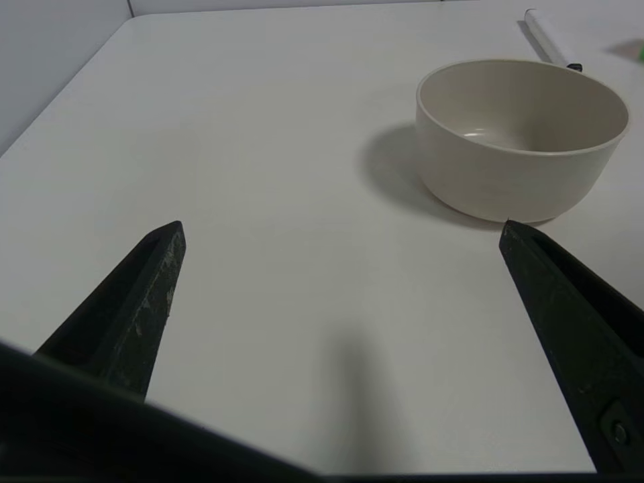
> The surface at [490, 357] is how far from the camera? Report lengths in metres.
about 0.200 m
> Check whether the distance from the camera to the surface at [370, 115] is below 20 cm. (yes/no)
no
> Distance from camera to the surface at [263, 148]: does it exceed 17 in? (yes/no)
no
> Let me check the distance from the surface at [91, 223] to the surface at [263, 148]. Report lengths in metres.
about 0.131 m
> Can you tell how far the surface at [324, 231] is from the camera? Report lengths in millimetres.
about 260 mm
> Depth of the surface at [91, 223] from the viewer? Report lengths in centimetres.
about 27.3 cm
